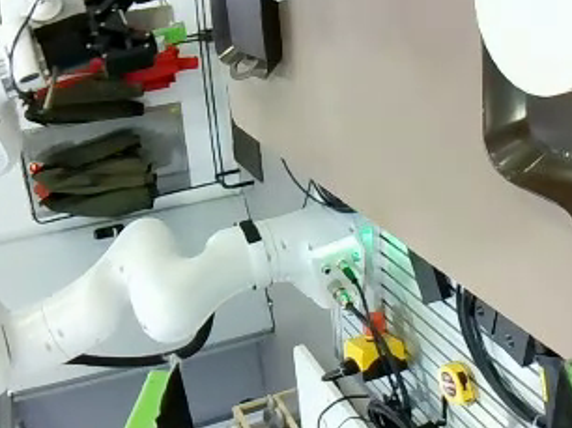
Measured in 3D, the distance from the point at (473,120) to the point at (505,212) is 7.6 centimeters.
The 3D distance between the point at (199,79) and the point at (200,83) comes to 3.0 centimeters.
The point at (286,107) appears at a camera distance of 92.6 centimeters.
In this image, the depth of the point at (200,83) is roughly 451.2 centimeters.
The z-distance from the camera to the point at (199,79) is 449.7 centimeters.
